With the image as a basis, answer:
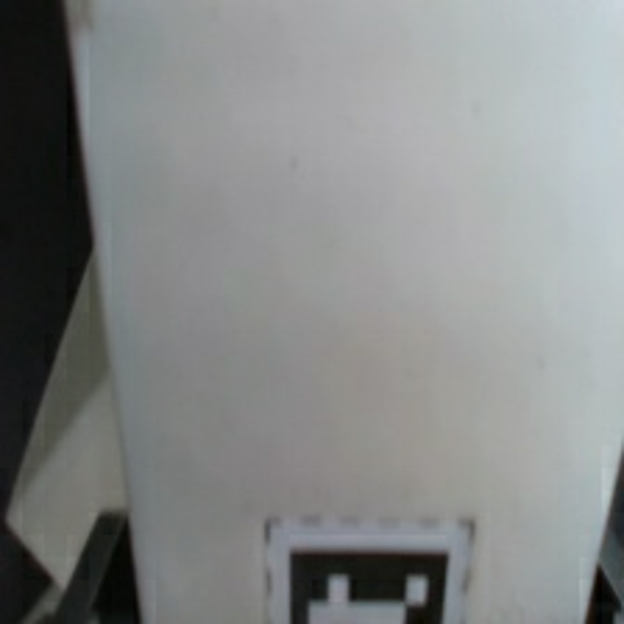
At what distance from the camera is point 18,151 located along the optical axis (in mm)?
192

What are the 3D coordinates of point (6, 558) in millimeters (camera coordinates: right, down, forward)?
(-163, 75, 232)

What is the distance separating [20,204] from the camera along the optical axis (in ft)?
0.645

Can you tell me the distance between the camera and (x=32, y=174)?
19.5 cm

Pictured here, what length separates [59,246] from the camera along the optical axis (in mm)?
204

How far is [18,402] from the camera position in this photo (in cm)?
21.6

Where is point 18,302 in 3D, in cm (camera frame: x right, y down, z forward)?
(-13.9, -0.1, 20.5)

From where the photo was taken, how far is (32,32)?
183mm

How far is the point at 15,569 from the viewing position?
234mm

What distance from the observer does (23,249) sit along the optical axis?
20.1cm

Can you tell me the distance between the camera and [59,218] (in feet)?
0.662

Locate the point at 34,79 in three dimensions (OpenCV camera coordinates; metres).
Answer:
(-0.120, -0.054, 0.187)
